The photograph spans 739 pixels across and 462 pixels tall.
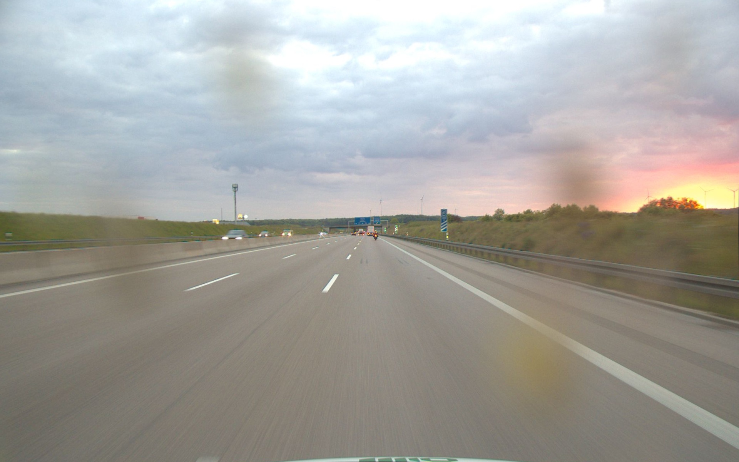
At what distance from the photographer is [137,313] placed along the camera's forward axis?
11148 mm

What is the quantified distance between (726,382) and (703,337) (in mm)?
2828

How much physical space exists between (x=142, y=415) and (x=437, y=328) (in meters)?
5.32

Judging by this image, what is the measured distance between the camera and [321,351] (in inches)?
306

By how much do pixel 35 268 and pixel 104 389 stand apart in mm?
13834

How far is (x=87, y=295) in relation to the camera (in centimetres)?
1413

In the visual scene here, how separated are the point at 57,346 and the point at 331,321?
405 centimetres

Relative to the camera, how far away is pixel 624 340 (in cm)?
871

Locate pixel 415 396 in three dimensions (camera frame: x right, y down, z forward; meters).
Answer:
(0.36, 1.46, 5.62)

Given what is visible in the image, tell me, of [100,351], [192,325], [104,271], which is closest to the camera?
[100,351]

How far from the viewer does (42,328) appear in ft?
31.2

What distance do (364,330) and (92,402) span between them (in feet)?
15.3

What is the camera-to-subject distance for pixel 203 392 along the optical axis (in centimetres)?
583

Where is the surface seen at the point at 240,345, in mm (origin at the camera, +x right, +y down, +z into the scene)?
(-1768, 1476, 8134)

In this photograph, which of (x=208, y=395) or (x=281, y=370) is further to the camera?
(x=281, y=370)

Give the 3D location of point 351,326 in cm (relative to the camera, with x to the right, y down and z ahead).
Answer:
(-37, 148, 976)

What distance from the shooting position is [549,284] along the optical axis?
17.5 m

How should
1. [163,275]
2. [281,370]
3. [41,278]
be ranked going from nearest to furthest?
[281,370], [41,278], [163,275]

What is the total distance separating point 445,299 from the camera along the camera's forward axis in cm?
1376

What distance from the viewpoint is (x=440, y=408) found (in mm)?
5298

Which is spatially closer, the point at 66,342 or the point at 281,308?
the point at 66,342

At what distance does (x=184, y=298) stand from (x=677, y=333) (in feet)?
32.0
